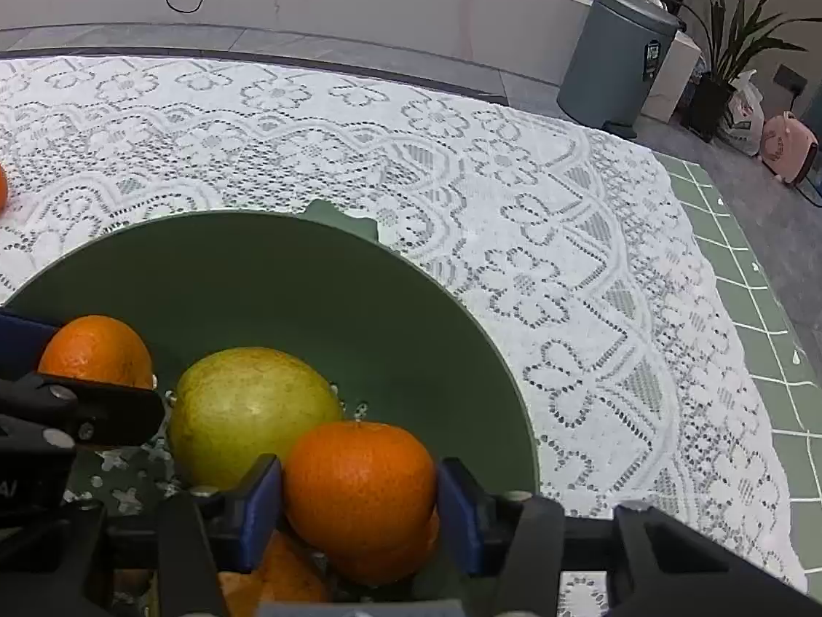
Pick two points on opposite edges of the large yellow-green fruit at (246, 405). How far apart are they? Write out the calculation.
Actual size ≈ 6.0 cm
Edge pixels: (172, 454), (309, 365)
Size in the image = √((309 − 172)² + (454 − 365)²) = 163 px
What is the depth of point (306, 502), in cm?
13.2
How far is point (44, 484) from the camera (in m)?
0.092
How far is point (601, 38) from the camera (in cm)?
120.1
